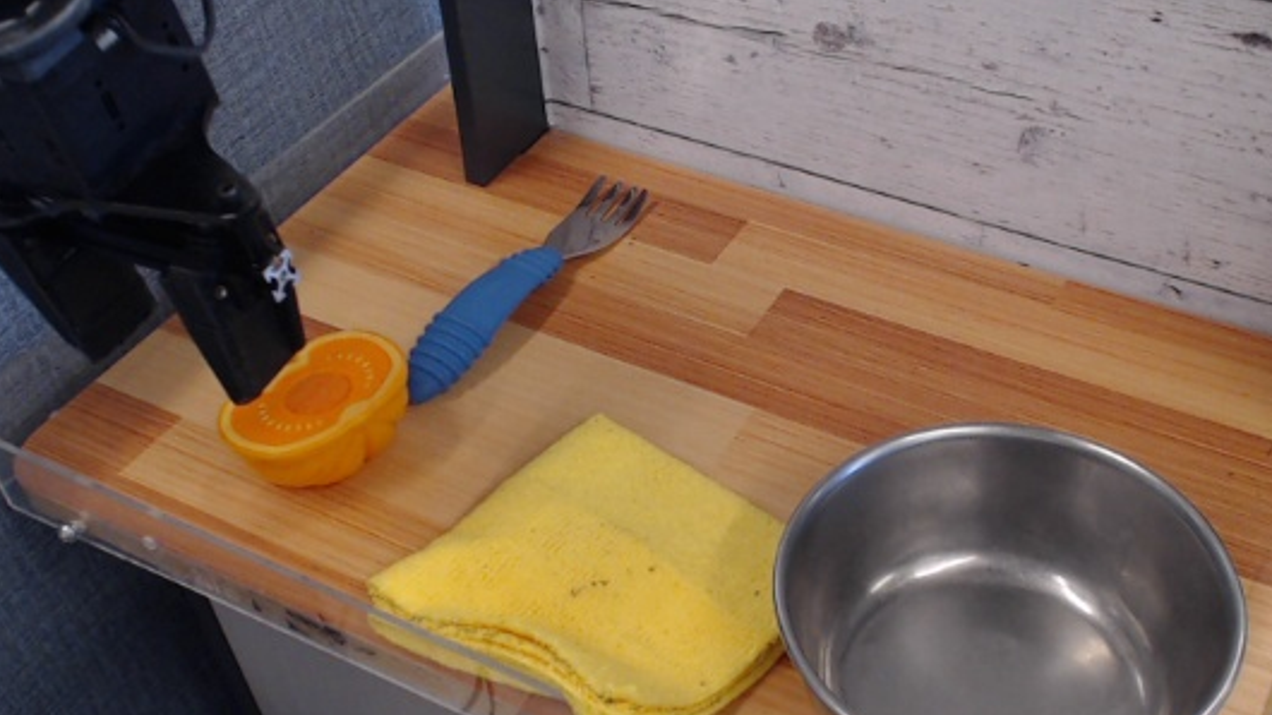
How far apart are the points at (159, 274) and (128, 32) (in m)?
0.056
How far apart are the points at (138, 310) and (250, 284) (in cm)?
8.1
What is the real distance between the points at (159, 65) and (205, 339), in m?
0.066
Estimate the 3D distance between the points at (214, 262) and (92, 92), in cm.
4.6
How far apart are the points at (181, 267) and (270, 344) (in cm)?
4.3
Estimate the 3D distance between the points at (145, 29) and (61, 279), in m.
0.080
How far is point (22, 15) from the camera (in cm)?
31.1
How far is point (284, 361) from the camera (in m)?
0.389
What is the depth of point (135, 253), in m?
0.365
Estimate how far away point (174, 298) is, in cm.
35.3
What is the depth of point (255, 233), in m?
0.344
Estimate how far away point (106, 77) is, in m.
0.337
